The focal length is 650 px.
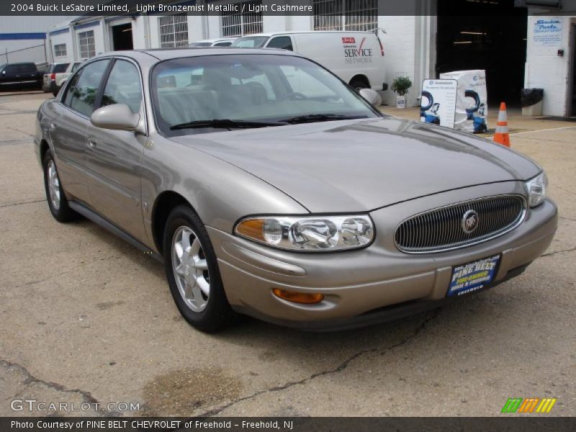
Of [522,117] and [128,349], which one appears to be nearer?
[128,349]

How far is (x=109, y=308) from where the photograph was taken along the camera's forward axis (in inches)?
160

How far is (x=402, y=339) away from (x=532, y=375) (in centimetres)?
69

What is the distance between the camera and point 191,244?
3.63 m

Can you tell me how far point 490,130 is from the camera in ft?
39.5

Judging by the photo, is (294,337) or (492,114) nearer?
(294,337)

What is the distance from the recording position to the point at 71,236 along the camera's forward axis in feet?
18.6

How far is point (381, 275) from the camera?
2.91 m

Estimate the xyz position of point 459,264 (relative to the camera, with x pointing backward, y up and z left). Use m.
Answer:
(-3.11, -0.23, -0.83)

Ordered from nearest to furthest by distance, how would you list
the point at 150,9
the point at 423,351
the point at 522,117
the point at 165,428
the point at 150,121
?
the point at 165,428
the point at 423,351
the point at 150,121
the point at 522,117
the point at 150,9

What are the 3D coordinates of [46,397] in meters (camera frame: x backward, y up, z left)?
(-3.02, -0.85, 1.13)

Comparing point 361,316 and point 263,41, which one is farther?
point 263,41

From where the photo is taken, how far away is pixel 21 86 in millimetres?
32094

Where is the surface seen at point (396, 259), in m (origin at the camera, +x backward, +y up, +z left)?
(-2.96, -0.20, -0.50)

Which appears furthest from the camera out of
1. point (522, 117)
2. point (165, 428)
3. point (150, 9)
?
point (150, 9)

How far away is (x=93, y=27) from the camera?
35594mm

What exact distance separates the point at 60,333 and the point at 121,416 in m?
1.04

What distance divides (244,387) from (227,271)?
559 millimetres

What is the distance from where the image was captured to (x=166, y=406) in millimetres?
2934

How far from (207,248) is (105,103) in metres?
2.10

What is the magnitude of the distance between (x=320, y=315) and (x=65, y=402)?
4.07 ft

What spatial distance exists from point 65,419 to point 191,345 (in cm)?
83

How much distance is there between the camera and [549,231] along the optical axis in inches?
143
